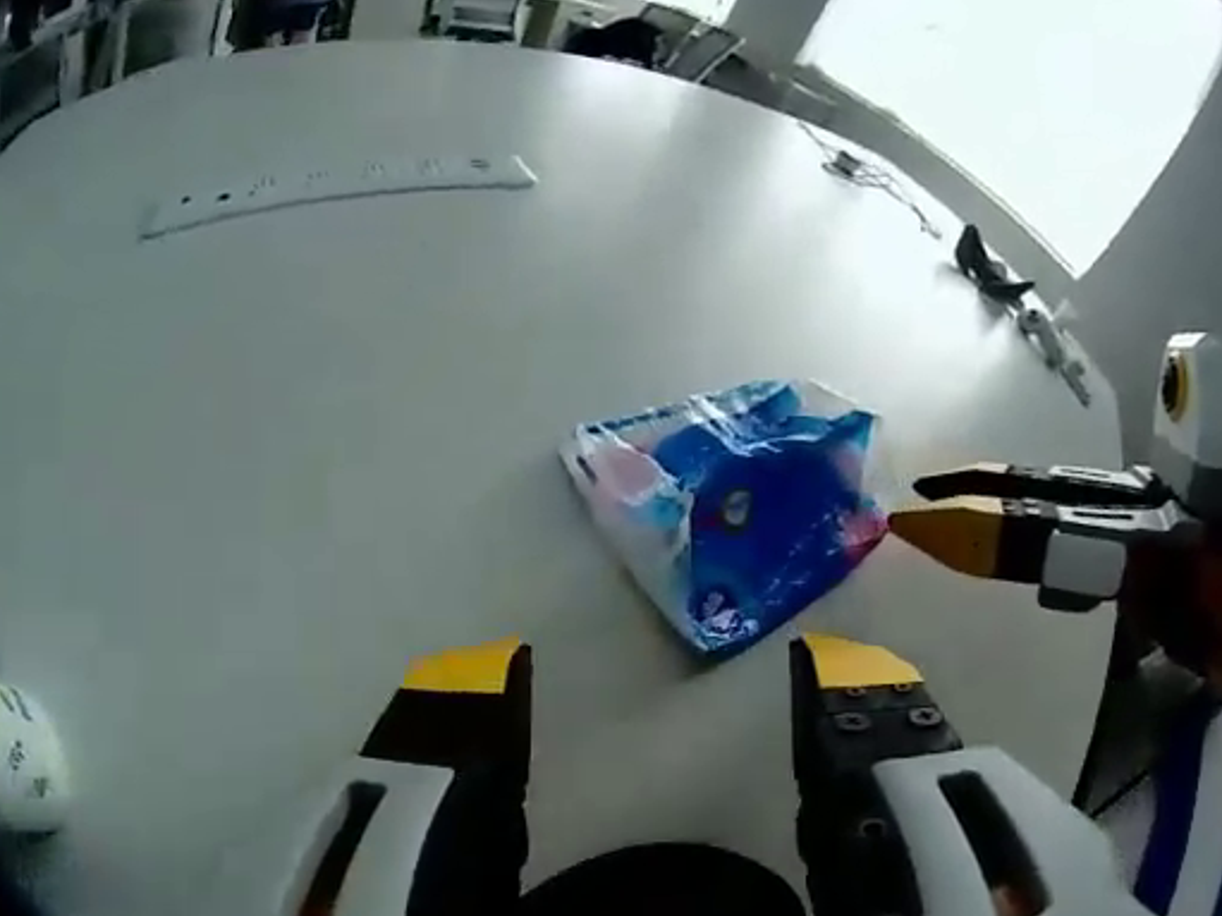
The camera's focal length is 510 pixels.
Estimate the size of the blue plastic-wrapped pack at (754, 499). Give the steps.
Real span ≈ 10.6 cm
Opposite edges: (688, 400), (820, 597)
Span in pixels = √((820 − 688)² + (597 − 400)²) = 237 px
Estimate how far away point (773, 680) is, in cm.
17.4
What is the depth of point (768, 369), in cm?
29.8
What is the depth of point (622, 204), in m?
0.37
